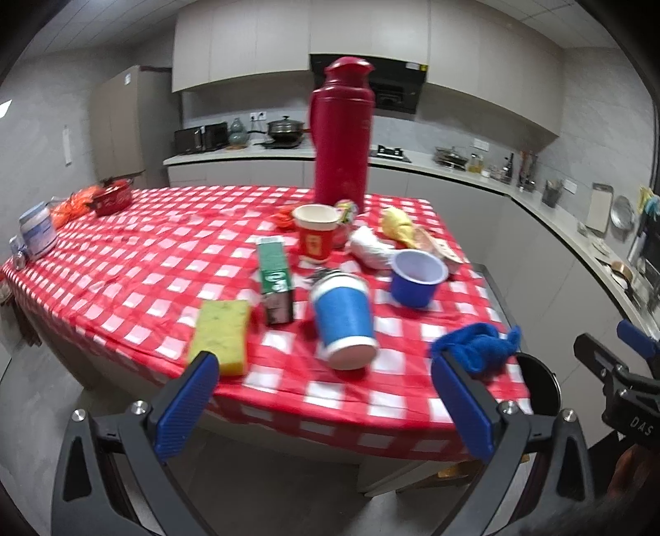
the desk at <123, 288> ↔ the green carton at <275, 284> distance	11.2 inches
depth offset the spot at pixel <196, 106> relative to the green carton at <275, 284>	63.4 inches
depth of the desk at <123, 288>	12.8 inches
the yellow sponge at <220, 336> range from camera	9.8 inches
the spot at pixel <282, 391> distance from viewpoint	8.8 inches
foreground pick, the blue paper cup at <344, 319> vs the spot at pixel <275, 98>	the blue paper cup at <344, 319>
